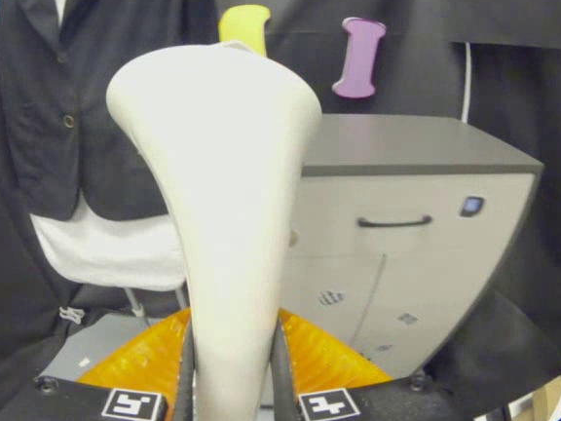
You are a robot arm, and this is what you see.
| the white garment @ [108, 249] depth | 54.1 cm |
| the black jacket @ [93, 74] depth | 38.5 cm |
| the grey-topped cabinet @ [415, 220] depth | 44.7 cm |
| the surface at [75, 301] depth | 129.4 cm |
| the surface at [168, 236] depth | 54.0 cm |
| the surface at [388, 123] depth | 60.3 cm |
